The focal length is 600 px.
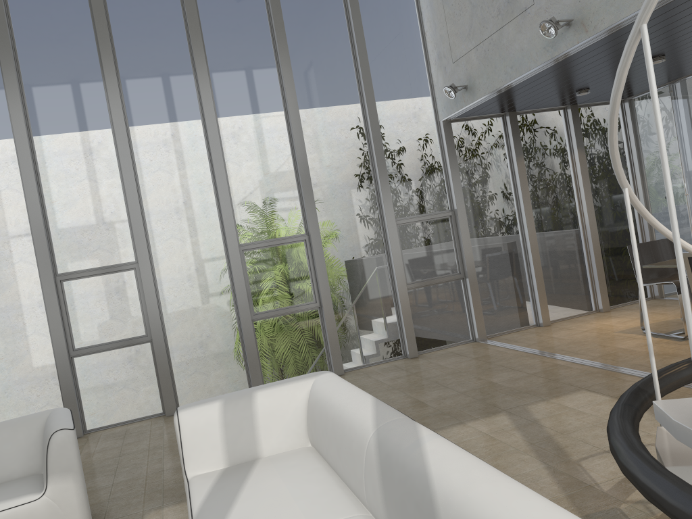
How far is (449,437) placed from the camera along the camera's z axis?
4.15 m

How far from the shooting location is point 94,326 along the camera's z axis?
6.08 m

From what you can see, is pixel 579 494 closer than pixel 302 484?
No

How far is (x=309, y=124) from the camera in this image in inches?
267

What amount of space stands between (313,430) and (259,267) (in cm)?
357

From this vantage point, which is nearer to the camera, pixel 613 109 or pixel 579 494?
pixel 613 109

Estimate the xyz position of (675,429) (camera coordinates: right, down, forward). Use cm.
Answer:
(93, 48, 169)

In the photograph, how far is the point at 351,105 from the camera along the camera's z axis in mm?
6926

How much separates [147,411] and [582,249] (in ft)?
18.5

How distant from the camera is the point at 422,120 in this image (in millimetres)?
7180

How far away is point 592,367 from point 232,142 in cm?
425

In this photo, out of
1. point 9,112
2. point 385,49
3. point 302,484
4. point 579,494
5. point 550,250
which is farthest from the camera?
point 550,250

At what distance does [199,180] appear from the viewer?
21.0 ft

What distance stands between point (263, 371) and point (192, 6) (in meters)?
3.97

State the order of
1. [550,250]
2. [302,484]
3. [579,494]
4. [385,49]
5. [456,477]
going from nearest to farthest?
1. [456,477]
2. [302,484]
3. [579,494]
4. [385,49]
5. [550,250]

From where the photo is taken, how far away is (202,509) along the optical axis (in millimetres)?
2684

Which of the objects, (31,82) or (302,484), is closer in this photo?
(302,484)

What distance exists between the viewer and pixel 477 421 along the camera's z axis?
14.4ft

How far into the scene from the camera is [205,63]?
635 centimetres

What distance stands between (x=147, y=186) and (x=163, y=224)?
0.42m

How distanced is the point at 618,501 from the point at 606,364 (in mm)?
2573

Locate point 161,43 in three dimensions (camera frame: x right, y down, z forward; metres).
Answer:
(-1.95, -2.28, 6.33)

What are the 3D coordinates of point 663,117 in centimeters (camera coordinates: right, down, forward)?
(394, -176, 743)
